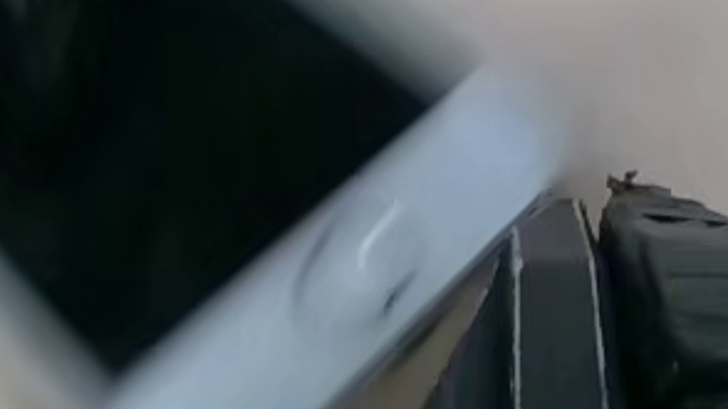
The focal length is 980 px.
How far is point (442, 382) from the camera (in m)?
0.067
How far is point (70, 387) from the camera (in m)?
0.097
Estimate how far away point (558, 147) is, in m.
0.118
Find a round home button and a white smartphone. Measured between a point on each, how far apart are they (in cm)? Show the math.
Round home button: at (367, 259), depth ≈ 10.4 cm
White smartphone: at (295, 221), depth ≈ 10.6 cm
Difference across the image ≈ 0.9 cm
Depth difference = 10.6 − 10.4 = 0.2 cm
Distance = √(difference across the image² + depth difference²) = √(0.9² + 0.2²) = 0.9 cm
